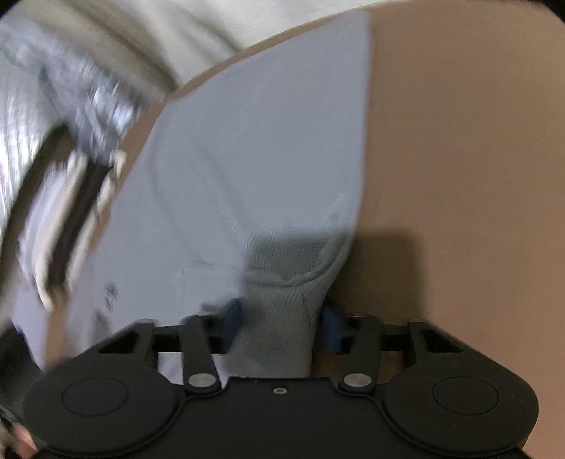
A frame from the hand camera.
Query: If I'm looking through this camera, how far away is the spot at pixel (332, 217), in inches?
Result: 6.2 inches, roughly.
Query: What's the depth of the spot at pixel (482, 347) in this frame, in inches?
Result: About 3.5 inches from the camera.
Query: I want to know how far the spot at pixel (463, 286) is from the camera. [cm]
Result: 10.6 centimeters from the camera.
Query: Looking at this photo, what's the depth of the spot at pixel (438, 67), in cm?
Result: The spot at pixel (438, 67) sits about 17.0 centimeters away.
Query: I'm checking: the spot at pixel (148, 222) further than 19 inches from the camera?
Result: Nope
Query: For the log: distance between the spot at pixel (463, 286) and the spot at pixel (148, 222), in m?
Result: That's roughly 0.344 meters.
